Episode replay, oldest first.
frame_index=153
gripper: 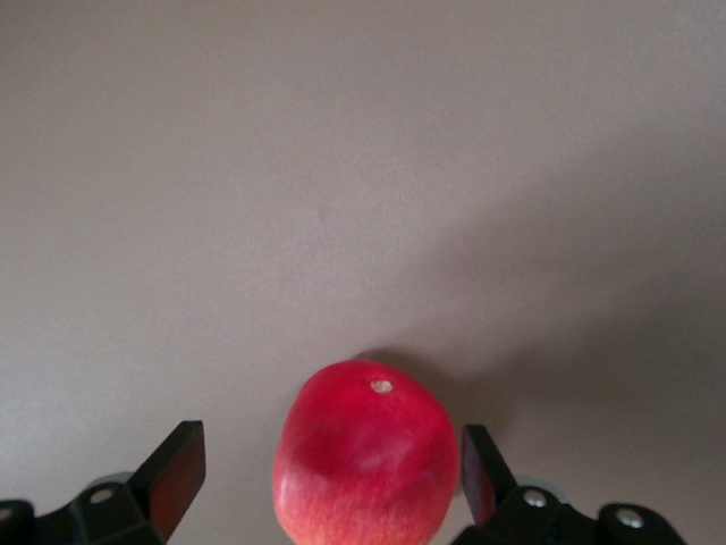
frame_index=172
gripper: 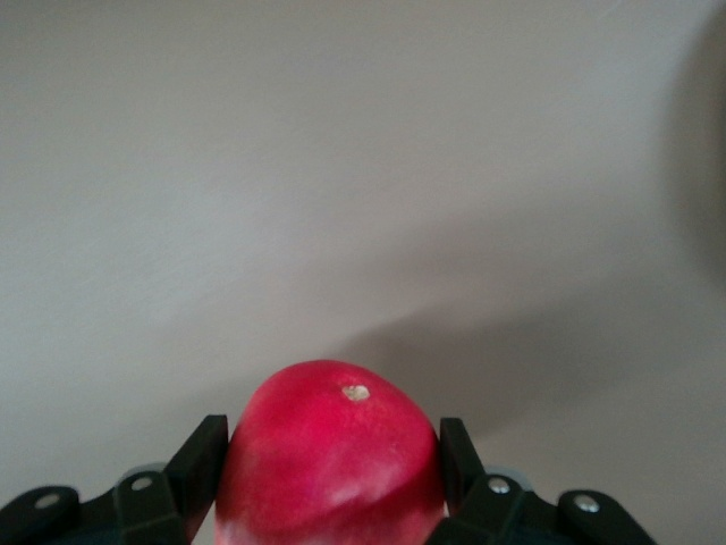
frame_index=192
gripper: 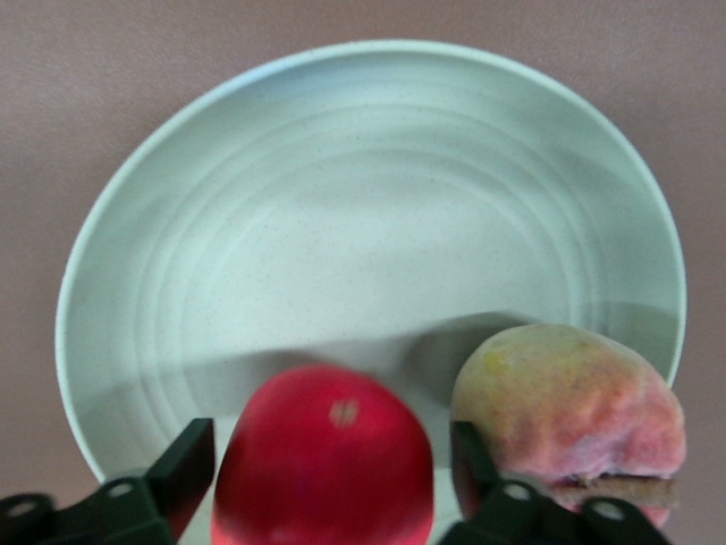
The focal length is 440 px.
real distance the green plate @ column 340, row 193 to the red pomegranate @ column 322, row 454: 9 cm.
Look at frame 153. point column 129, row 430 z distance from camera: 25 cm.
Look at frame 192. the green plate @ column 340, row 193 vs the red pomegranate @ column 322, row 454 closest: The red pomegranate.
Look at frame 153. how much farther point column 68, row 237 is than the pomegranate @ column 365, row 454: 10 cm.
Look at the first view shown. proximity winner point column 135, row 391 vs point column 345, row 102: Point column 345, row 102.
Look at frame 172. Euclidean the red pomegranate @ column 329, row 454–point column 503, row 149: 19 cm.
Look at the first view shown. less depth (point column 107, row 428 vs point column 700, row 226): Point column 700, row 226.
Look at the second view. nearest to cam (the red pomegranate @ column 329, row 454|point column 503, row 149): The red pomegranate @ column 329, row 454.
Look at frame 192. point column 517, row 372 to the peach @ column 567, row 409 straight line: 2 cm.
